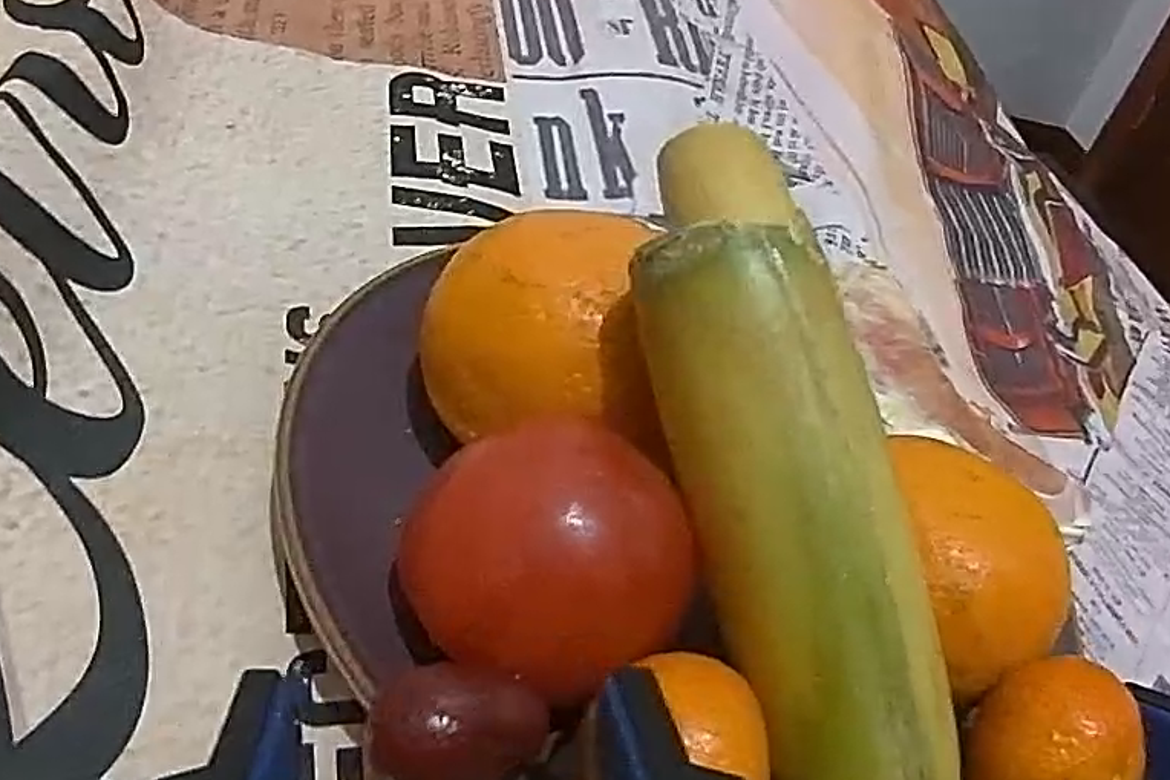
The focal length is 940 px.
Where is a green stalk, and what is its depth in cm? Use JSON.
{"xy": [806, 527], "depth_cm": 13.2}
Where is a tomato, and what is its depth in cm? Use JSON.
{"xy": [545, 543], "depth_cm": 13.9}
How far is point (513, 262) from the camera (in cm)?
18.2
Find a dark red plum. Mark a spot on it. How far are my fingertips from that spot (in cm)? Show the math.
Where the fingertips would meet: at (453, 702), depth ≈ 13.1 cm
Dark red plum: at (461, 730), depth ≈ 12.8 cm
Ahead = object depth − fingertip depth = 12.8 − 13.1 = -0.3 cm
Right of the fingertips ≈ 0.1 cm
Down from the fingertips ≈ 0.3 cm
Distance = √(ahead² + right² + down²) = √((-0.3)² + 0.1² + 0.3²) = 0.4 cm
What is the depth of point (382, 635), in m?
0.15
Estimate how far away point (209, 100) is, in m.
0.27
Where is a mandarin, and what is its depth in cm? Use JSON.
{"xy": [1051, 750], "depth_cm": 13.3}
